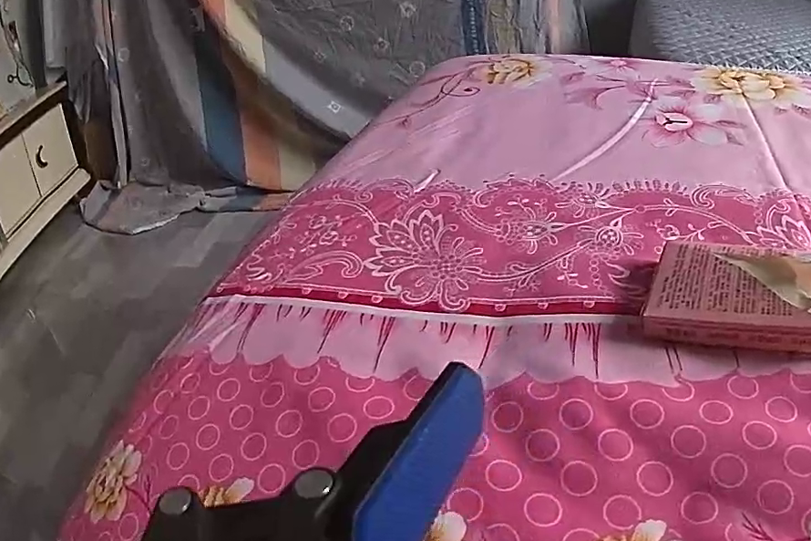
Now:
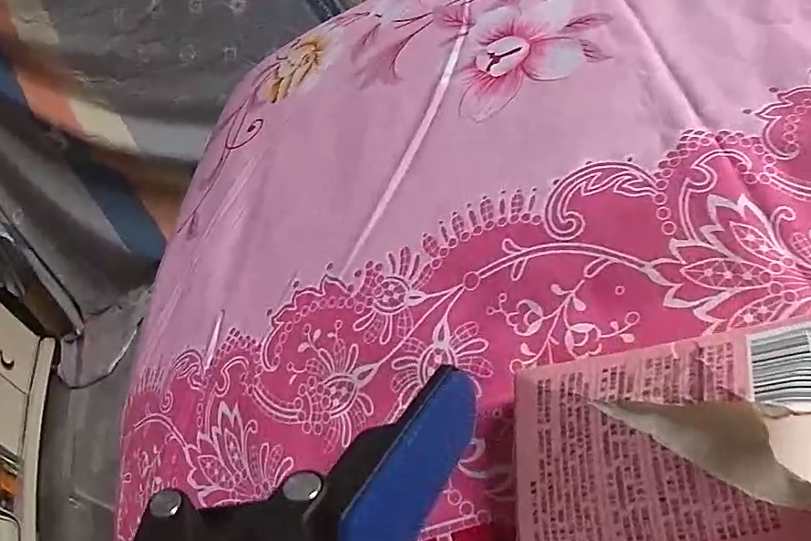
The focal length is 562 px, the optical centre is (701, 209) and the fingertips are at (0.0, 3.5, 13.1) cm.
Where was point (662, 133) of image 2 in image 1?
[764, 186]
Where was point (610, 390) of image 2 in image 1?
[722, 251]
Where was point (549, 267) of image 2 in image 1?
[689, 217]
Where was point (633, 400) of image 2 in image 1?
[734, 254]
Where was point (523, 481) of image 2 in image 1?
[659, 278]
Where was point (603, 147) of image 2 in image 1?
[730, 180]
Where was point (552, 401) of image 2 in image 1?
[688, 250]
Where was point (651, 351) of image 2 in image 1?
[743, 247]
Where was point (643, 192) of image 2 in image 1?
[749, 203]
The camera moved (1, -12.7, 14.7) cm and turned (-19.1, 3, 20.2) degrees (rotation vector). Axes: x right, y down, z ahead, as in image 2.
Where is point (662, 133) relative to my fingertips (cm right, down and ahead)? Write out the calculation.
Same point in image 1: (764, 186)
Lens distortion: small
With the camera's turn undone = (764, 186) rotated by (19.1, -3, -20.2) degrees = (691, -25)
Shift in y = -25 - 133 = -158 px
Pixels from centre = -25 - 209 = -234 px
Depth = (focal length * move down - pixels from centre * move ahead) / shift = (562 * (-12.7) - (-234) * 14.7) / (-158) = (-7137.4 - (-3439.8)) / (-158) = -3697.6 / (-158) = 23.4 cm
Right of the camera = (x - centre x) * depth / focal length = (662 - 701) * 23.4 / 562 = -1.6 cm
Down from the camera = (y - centre y) * depth / focal length = (133 - 209) * 23.4 / 562 = -3.2 cm
Offset = (right, down, depth) - fingertips = (-1.6, -3.2, 23.4) - (0.0, 3.5, 13.1) = (-1.6, -6.7, 10.3) cm
Is that point where the fingertips would close? no
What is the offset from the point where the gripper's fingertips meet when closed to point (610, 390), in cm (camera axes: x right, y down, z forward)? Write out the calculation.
Same point in image 1: (722, 251)
Lens distortion: small
With the camera's turn undone = (722, 251) rotated by (19.1, -3, -20.2) degrees = (673, 59)
Shift in y = 59 - 390 = -331 px
Pixels from centre = 59 - 209 = -150 px
Depth = (focal length * move down - pixels from centre * move ahead) / shift = (562 * (-12.7) - (-150) * 14.7) / (-331) = (-7137.4 - (-2205)) / (-331) = -4932.4 / (-331) = 14.9 cm
Right of the camera ≈ -2.5 cm
Down from the camera ≈ 5.0 cm
Offset = (right, down, depth) - fingertips = (-2.5, 5.0, 14.9) - (0.0, 3.5, 13.1) = (-2.5, 1.5, 1.8) cm
Is that point where the fingertips would close? no
